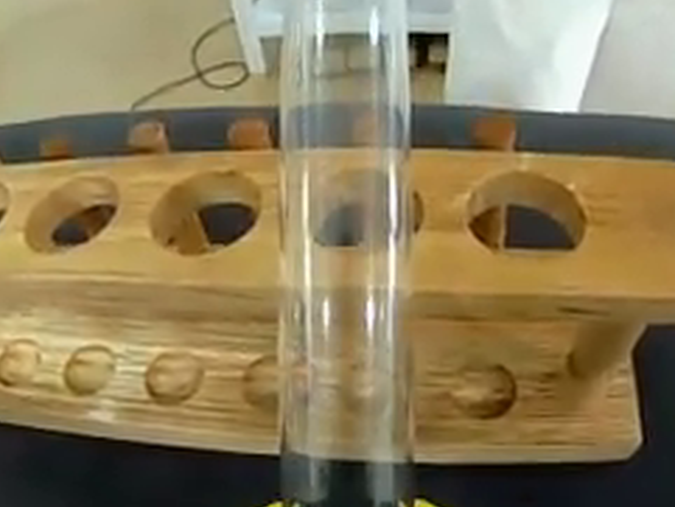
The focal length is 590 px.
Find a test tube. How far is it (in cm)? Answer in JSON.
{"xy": [343, 74], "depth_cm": 9.4}
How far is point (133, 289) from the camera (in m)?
0.10
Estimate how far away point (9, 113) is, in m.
1.61
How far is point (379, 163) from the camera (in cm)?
9.5
